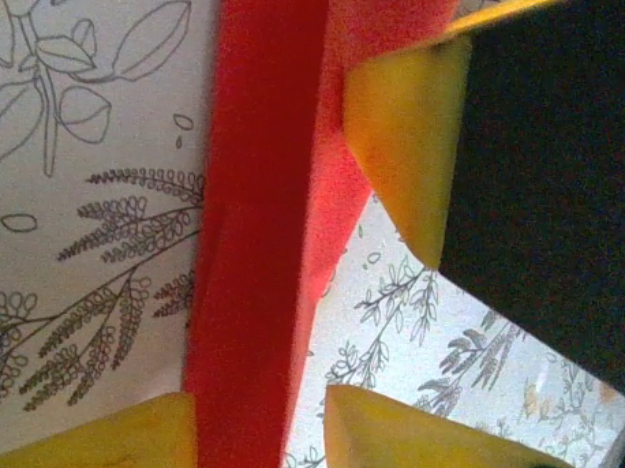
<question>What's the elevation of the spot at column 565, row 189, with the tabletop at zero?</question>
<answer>approx. 6.2 cm</answer>
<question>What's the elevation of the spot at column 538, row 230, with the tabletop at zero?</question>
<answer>approx. 5.9 cm</answer>
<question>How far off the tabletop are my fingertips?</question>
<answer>approx. 2.1 cm</answer>
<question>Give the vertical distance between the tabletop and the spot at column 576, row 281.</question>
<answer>approx. 6.3 cm</answer>
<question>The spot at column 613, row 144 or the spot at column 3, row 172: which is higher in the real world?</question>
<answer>the spot at column 613, row 144</answer>
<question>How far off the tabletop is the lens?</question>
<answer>approx. 8.7 cm</answer>
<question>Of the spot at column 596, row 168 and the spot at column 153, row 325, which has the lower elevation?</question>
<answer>the spot at column 153, row 325</answer>
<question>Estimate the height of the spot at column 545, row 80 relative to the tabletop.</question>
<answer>approx. 6.0 cm</answer>
